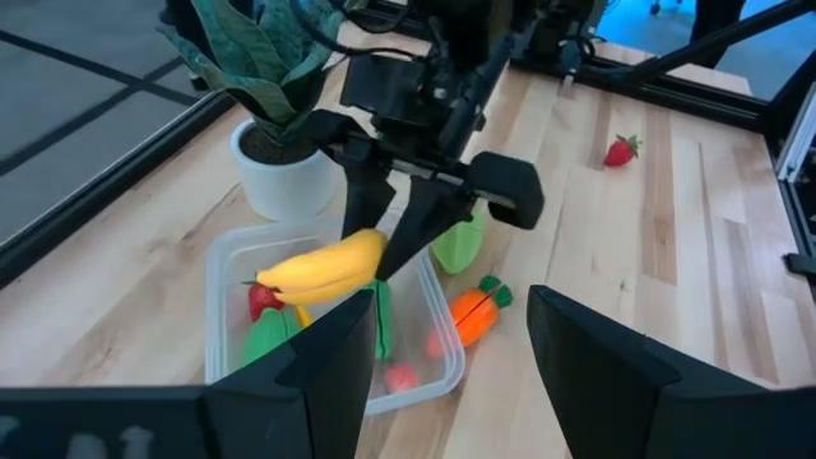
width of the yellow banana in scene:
31 mm
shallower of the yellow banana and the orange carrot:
the yellow banana
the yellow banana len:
70 mm
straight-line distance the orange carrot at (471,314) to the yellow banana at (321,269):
148 mm
